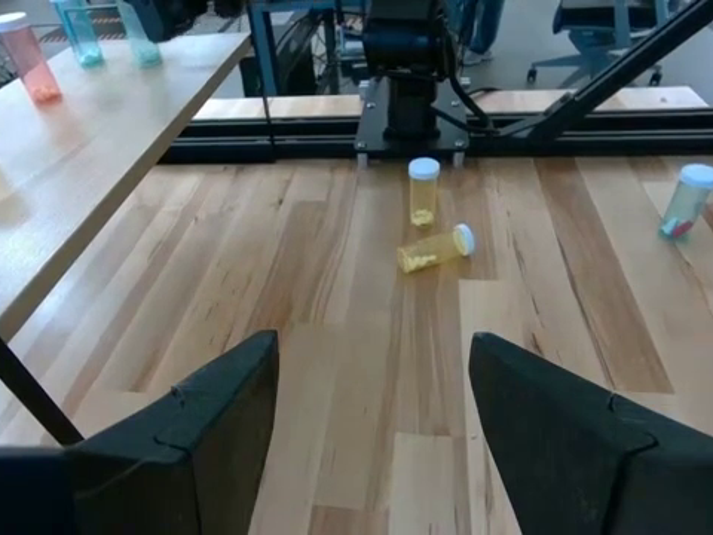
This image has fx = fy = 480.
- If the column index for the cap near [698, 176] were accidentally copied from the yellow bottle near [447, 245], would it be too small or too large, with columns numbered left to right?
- Too small.
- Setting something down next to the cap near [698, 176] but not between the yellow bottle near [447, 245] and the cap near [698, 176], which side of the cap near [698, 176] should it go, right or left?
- Right.
